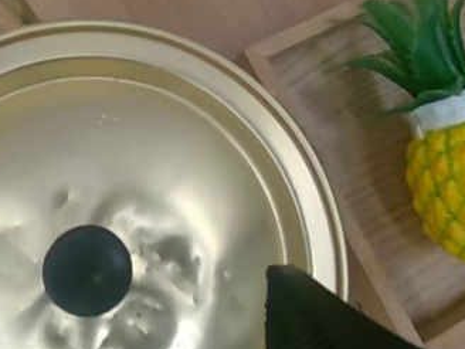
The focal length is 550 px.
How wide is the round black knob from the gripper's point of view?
Around 1.1 in
